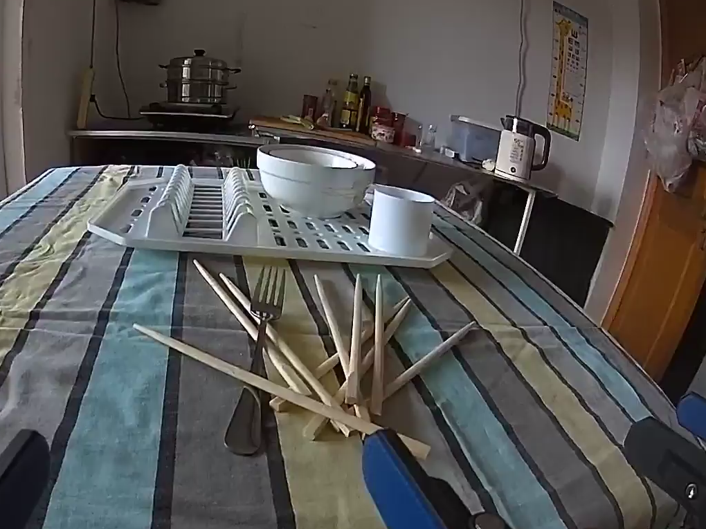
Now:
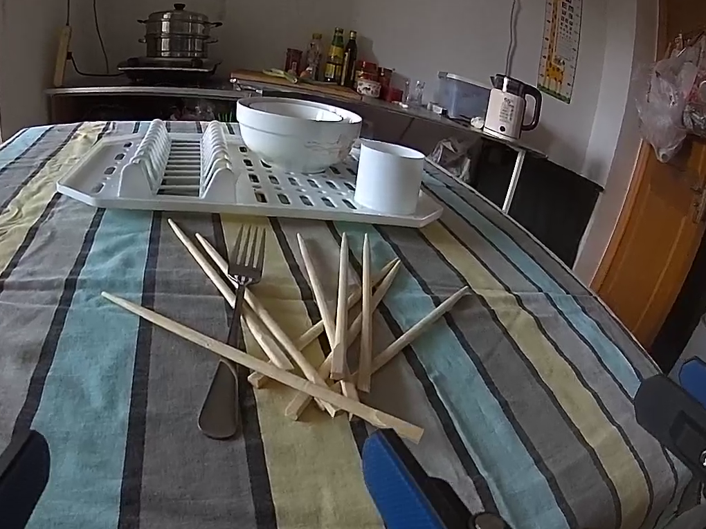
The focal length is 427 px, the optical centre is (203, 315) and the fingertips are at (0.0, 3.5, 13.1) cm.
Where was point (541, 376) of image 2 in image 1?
[544, 402]
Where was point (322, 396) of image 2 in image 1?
[338, 418]
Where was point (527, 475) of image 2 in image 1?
[529, 490]
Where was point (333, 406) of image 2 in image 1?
[347, 427]
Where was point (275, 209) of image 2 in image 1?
[293, 252]
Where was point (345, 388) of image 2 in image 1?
[359, 412]
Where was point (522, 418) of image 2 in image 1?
[526, 439]
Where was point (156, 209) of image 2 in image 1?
[182, 250]
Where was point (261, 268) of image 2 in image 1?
[281, 305]
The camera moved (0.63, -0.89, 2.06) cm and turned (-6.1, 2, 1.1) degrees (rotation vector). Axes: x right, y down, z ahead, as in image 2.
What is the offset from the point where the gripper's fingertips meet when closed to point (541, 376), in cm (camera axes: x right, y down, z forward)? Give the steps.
Same point in image 1: (544, 402)
Lens distortion: too large to triangulate
Estimated depth ≈ 22.0 cm
Right of the camera ≈ 23.0 cm
Down from the camera ≈ 4.1 cm
From the fingertips = (right, down, depth) − fingertips = (23.0, 4.1, 22.0) − (0.0, 3.5, 13.1) = (23.0, 0.6, 8.9) cm
Would closing now pinch that exact spot? no
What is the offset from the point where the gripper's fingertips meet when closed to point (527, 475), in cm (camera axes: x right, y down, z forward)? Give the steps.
Same point in image 1: (529, 490)
Lens distortion: too large to triangulate
Estimated depth ≈ 15.7 cm
Right of the camera ≈ 16.3 cm
Down from the camera ≈ 8.1 cm
From the fingertips = (right, down, depth) − fingertips = (16.3, 8.1, 15.7) − (0.0, 3.5, 13.1) = (16.3, 4.6, 2.6) cm
Would closing now pinch that exact spot? no
